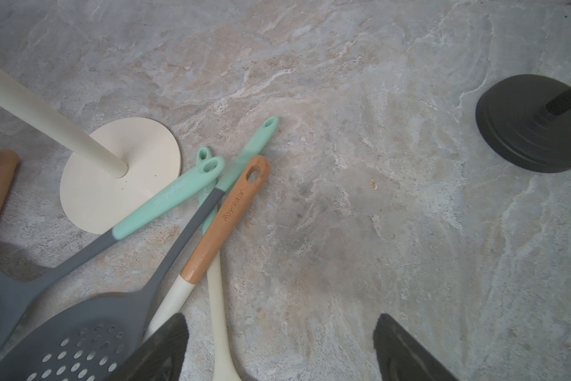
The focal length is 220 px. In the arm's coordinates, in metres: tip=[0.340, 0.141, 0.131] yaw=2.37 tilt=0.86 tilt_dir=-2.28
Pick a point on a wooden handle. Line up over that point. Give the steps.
Wooden handle: pixel (234, 207)
Spot straight below the gripper: (288, 308)
Error right in the image ~ -0.050 m
Error up in the image ~ 0.080 m
Image right, in the arm's axes = (cos(yaw), sin(yaw)) = (cos(2.37), sin(2.37)) = (-0.717, 0.697)
Image up, in the arm's axes = (-sin(yaw), cos(yaw)) = (-0.697, -0.717)
Move = error right * image right + error up * image up = -0.050 * (-0.717, 0.697) + 0.080 * (-0.697, -0.717) = (-0.020, -0.092) m
New position = tip + move = (0.340, 0.141) + (-0.020, -0.092) = (0.320, 0.049) m
Distance to move = sqrt((-0.020)**2 + (-0.092)**2) = 0.094 m
Lined up before the move (within 0.02 m)? 0.094 >= 0.02, so no
